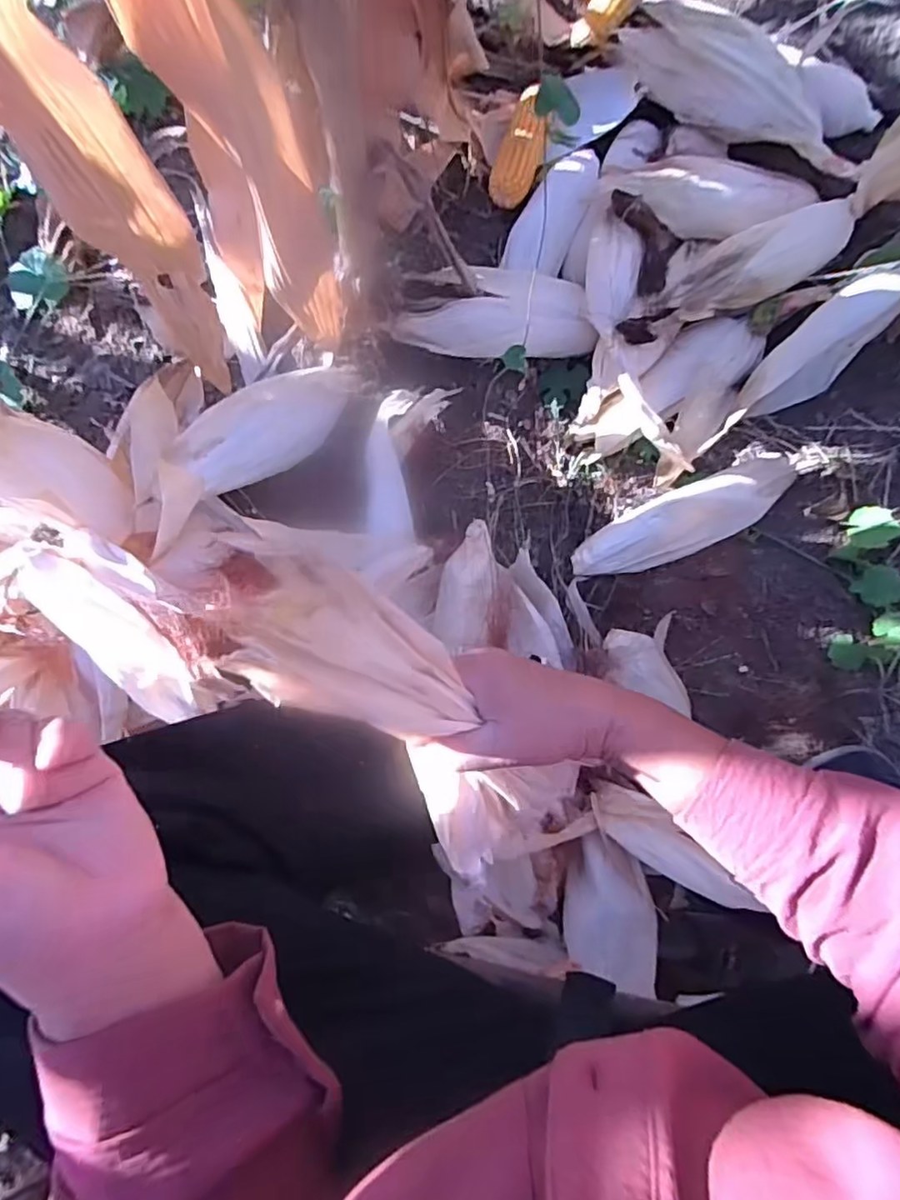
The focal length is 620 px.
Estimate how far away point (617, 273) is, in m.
0.652
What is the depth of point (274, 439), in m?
0.613
